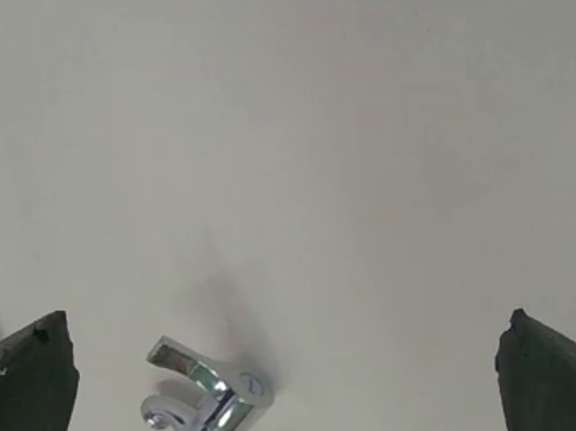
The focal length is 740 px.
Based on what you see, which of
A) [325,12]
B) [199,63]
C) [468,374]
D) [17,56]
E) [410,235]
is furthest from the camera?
[17,56]

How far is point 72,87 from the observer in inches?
19.01

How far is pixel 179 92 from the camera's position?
44.1 centimetres

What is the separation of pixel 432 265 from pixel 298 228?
0.076 metres

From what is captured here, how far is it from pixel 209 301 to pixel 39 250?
13.7 centimetres

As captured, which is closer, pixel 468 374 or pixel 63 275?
pixel 468 374

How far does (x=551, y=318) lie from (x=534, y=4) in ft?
0.486

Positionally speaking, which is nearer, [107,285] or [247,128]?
[247,128]

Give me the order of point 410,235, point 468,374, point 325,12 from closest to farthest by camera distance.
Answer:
point 468,374 < point 410,235 < point 325,12

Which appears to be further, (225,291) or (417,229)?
(225,291)

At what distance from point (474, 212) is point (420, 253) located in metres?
0.033

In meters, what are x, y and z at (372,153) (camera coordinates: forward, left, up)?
(0.376, -0.043, 0.031)

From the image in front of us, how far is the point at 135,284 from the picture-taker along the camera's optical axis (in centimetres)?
43.5

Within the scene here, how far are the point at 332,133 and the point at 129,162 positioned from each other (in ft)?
0.442

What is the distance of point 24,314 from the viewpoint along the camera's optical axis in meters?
0.473

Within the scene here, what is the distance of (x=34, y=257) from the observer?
1.563 ft

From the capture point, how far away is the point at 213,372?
1.180 feet

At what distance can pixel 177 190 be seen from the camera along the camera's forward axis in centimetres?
43.0

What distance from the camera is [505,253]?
33.7 centimetres

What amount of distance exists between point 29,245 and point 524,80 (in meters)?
0.322

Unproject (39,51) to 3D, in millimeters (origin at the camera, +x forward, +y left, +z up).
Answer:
(502, 168, 111)

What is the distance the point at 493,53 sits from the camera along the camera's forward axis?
35.5cm

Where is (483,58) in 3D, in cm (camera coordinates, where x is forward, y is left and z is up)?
(35.6, -9.5, 7.6)
